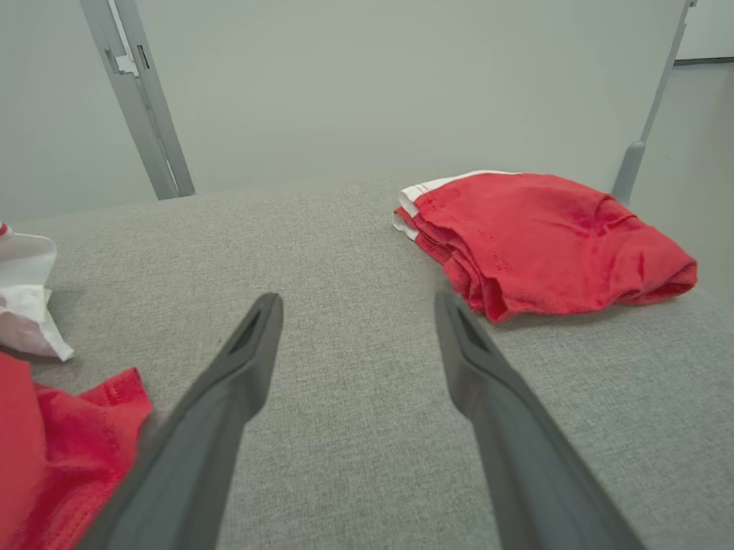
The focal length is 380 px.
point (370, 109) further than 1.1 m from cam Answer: No
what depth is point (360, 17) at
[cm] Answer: ~62.4 cm
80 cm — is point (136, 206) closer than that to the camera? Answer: Yes
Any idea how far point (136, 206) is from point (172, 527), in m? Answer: ~0.449 m
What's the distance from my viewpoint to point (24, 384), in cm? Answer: ~16.8 cm
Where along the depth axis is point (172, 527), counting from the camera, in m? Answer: ~0.051 m
